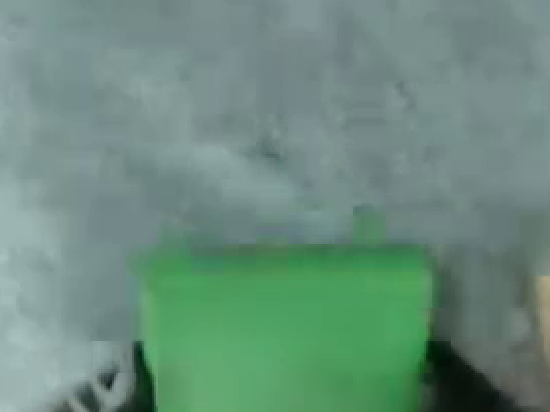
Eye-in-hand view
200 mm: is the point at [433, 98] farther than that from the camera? no
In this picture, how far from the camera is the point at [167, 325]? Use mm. 118 mm or so.
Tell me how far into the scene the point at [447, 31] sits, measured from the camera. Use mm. Maybe 113 mm.
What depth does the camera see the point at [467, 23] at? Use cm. It's roughly 11.2 cm from the lens.
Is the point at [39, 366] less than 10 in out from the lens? yes
